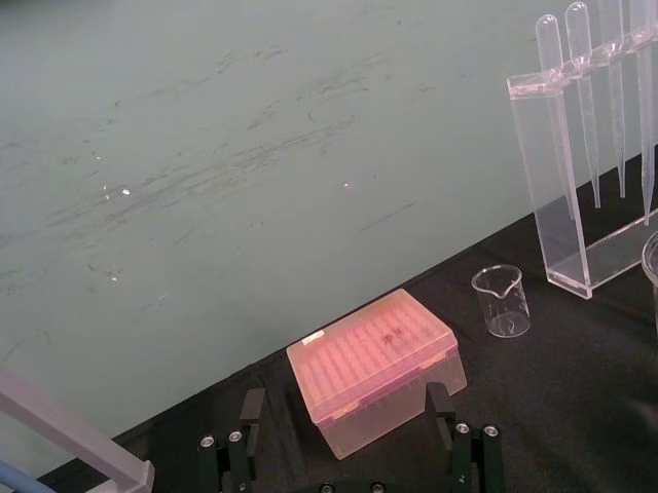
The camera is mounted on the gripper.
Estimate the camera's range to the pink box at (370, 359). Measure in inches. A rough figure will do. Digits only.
12
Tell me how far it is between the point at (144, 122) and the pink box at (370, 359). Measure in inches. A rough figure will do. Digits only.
18
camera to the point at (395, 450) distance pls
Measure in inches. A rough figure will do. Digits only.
11
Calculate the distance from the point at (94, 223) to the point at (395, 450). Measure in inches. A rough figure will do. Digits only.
20
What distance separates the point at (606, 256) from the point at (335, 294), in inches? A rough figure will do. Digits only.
18
